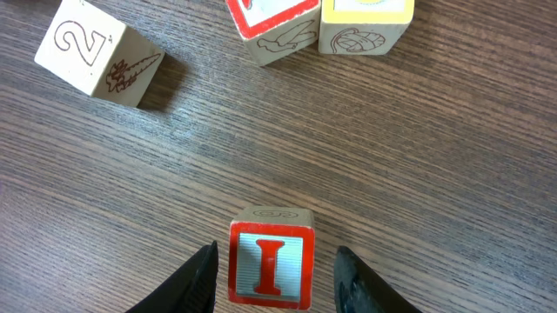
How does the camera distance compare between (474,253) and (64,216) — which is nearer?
(474,253)

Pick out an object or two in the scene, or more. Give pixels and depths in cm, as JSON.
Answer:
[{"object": "red-faced cube", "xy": [274, 27], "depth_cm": 9.5}, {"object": "yellow-faced cube", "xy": [365, 30], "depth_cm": 9.8}]

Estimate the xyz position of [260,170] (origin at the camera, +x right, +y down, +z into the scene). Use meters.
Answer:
(-0.007, 0.007, 0.128)

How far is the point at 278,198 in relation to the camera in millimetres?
127

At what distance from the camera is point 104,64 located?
10.3 centimetres

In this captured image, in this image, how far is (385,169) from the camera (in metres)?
0.12

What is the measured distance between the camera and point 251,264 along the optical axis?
9.2 centimetres

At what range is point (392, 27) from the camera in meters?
0.09

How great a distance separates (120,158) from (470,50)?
164 mm

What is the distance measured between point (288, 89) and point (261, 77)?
0.044 ft

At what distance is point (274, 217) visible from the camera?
0.10 metres

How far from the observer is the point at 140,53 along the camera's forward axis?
0.12 m

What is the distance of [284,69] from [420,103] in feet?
0.20

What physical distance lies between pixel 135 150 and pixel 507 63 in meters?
0.17

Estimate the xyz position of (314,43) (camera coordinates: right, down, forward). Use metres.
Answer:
(0.017, -0.049, 0.123)

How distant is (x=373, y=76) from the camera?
12.1 centimetres

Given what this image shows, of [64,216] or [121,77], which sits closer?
[121,77]
